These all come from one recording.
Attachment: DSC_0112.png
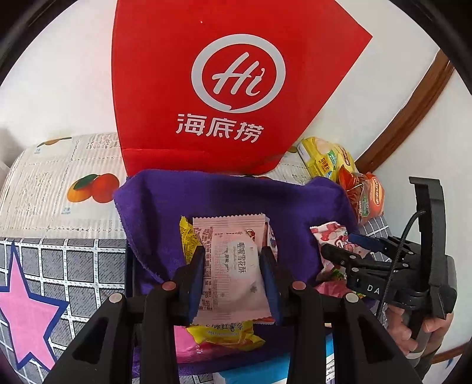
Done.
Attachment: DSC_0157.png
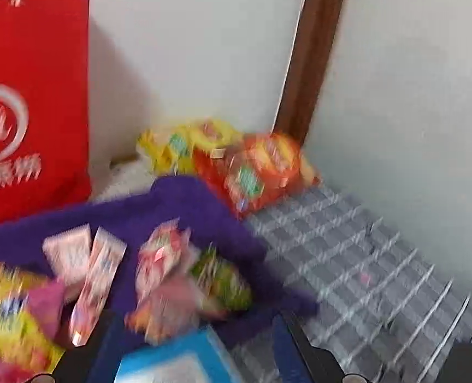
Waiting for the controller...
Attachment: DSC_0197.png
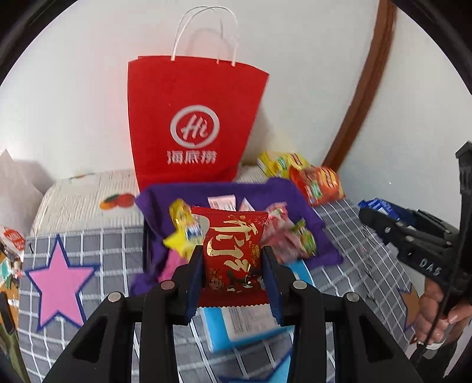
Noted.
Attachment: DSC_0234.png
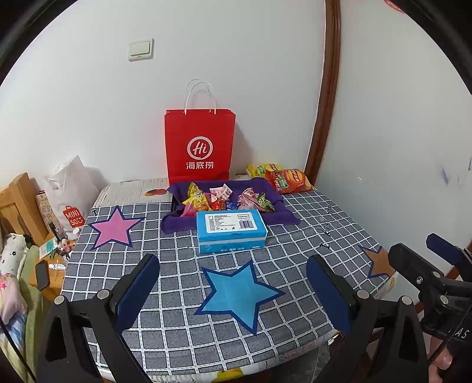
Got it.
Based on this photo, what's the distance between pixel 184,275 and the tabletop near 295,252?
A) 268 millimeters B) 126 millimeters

A) 268 millimeters

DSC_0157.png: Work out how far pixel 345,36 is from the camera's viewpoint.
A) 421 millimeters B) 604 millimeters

B) 604 millimeters

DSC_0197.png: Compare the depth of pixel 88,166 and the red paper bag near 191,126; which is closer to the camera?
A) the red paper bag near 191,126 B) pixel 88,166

A) the red paper bag near 191,126

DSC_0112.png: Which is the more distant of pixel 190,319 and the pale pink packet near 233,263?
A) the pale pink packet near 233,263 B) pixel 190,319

A) the pale pink packet near 233,263

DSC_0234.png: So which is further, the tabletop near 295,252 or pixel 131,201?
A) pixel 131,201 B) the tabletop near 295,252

A) pixel 131,201

